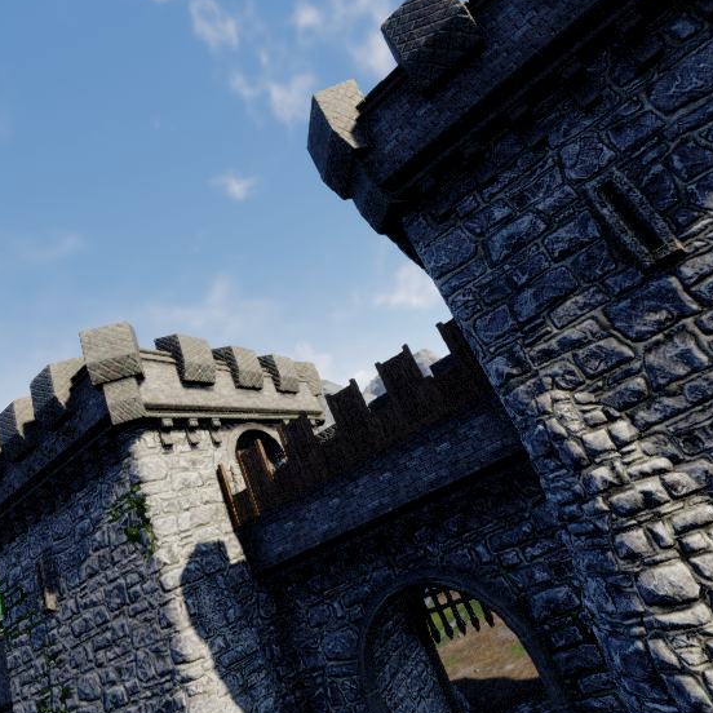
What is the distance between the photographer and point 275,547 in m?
12.9

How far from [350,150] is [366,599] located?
461 inches

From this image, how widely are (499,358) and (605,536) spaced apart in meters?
3.33

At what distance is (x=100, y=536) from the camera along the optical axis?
42.1 ft

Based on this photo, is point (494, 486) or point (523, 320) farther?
point (494, 486)

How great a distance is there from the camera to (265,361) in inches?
769

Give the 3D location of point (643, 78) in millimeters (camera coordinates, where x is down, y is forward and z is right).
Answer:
(-4671, 7112, 4849)

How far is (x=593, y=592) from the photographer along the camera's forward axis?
6282mm

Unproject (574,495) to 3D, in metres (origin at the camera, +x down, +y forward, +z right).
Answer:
(2.27, 6.52, 3.54)

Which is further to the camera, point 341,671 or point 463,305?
point 341,671

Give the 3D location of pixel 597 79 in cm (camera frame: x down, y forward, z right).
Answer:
(-488, 748, 427)

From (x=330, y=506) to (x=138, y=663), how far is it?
22.1ft

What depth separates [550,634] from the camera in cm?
924

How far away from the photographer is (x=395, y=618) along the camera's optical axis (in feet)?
43.3

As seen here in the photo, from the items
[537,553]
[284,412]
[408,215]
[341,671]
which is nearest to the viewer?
[408,215]

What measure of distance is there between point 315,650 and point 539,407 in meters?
10.6

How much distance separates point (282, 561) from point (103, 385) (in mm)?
7635

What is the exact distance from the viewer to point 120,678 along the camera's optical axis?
37.8 feet

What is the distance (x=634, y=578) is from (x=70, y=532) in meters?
15.9

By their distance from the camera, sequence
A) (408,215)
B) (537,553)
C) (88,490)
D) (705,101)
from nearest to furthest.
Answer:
(705,101), (408,215), (537,553), (88,490)

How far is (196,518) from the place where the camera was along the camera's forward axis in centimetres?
1269

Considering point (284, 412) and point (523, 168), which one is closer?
point (523, 168)

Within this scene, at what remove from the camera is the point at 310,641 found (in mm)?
12323
